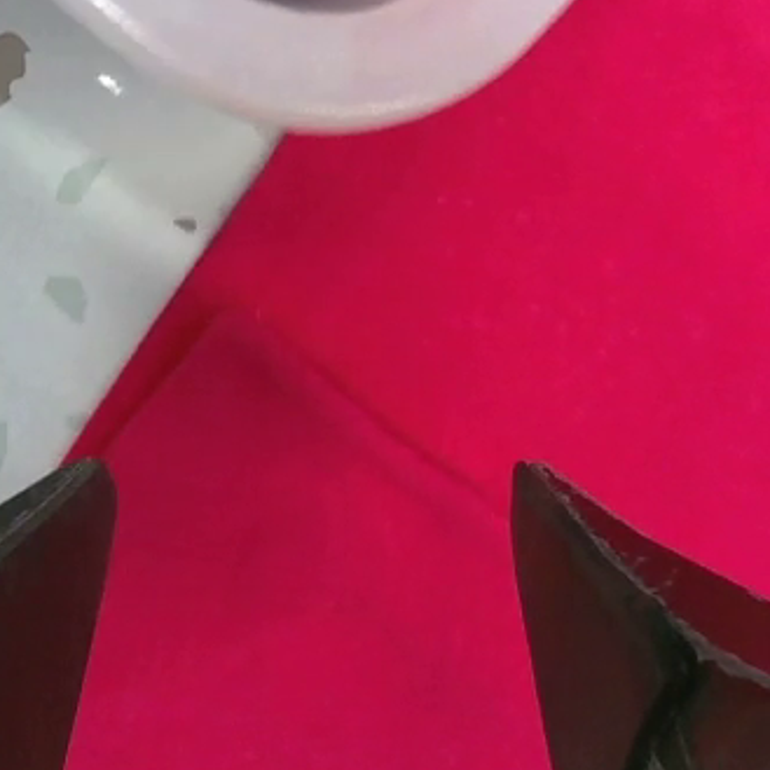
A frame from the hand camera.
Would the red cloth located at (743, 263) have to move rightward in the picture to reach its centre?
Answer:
no
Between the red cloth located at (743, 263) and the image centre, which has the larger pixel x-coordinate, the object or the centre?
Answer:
the object
